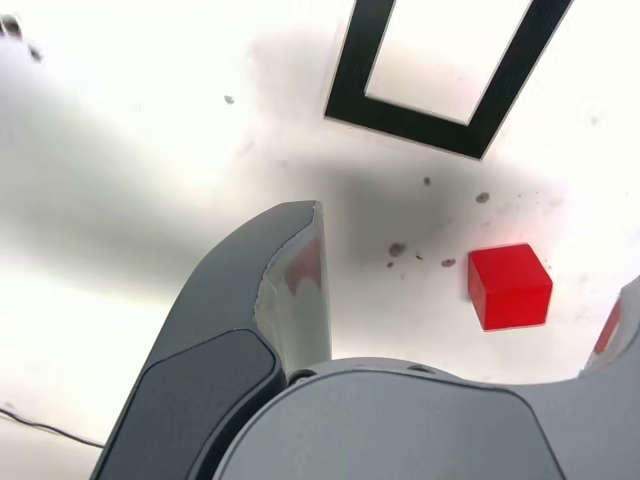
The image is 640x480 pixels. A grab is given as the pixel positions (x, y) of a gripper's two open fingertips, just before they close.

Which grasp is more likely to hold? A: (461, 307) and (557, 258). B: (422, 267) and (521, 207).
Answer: A

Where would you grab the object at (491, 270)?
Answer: [[453, 308], [557, 240]]

